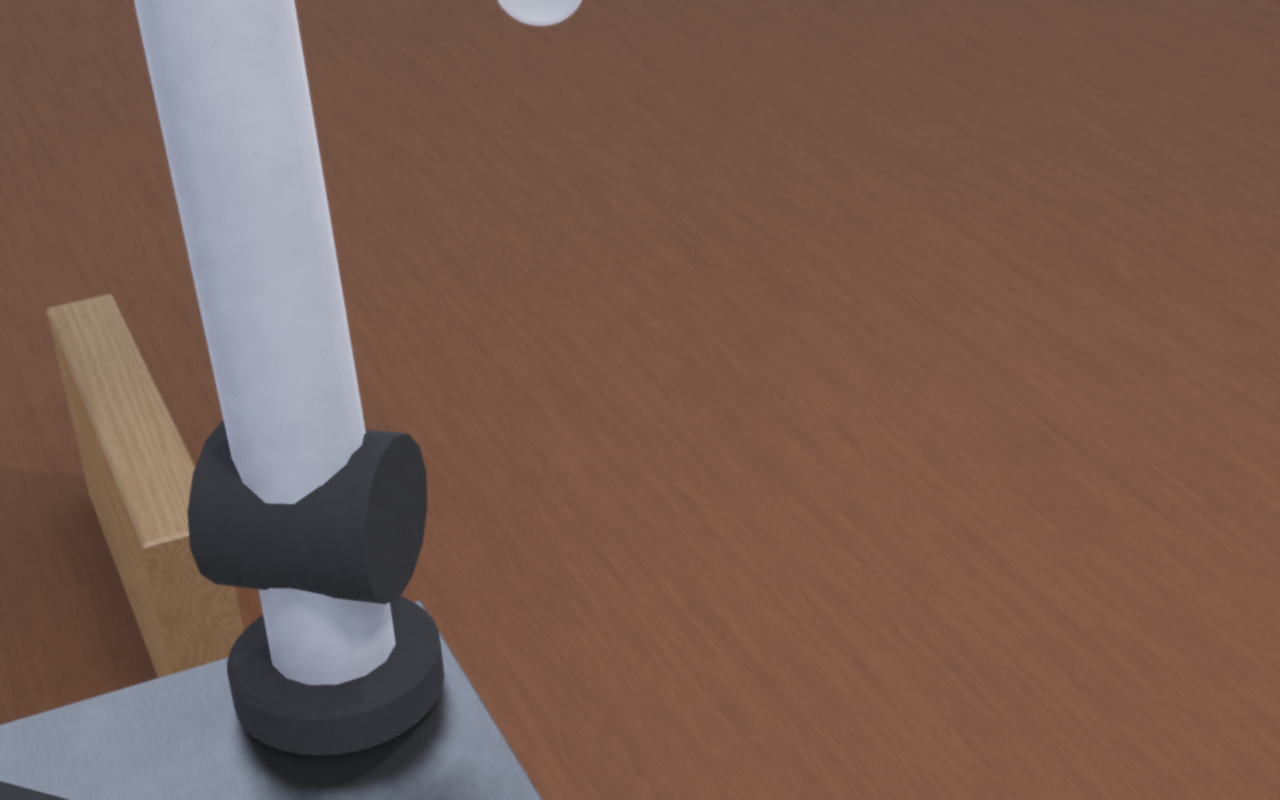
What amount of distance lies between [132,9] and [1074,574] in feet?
9.654

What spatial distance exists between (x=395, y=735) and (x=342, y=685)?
0.145 feet

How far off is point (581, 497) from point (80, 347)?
2.182 feet

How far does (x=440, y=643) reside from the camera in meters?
1.173

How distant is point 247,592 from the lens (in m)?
2.332

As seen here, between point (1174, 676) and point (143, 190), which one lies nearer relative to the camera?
point (1174, 676)

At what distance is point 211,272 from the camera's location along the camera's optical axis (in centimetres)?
99.3

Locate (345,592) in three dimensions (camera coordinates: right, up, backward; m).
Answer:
(-0.170, -0.111, -1.084)

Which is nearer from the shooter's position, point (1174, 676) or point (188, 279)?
point (1174, 676)

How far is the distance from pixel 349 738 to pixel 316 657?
5.2 centimetres

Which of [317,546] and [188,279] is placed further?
[188,279]

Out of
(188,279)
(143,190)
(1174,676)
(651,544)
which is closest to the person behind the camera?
(1174,676)

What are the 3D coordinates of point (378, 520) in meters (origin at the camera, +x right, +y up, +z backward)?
(-0.150, -0.069, -1.074)

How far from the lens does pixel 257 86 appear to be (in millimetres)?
936

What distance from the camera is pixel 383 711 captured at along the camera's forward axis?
1.123 metres

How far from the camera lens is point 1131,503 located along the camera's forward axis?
7.909 feet

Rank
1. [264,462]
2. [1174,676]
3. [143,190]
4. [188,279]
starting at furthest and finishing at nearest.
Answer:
[143,190] → [188,279] → [1174,676] → [264,462]

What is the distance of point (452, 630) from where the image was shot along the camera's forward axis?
224.4cm

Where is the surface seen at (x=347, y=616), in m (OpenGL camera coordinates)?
(-0.174, -0.129, -1.115)

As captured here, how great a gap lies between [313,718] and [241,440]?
17.9 centimetres

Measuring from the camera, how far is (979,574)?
2.292 m

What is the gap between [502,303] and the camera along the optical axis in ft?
9.795

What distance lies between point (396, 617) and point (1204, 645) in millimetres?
1262
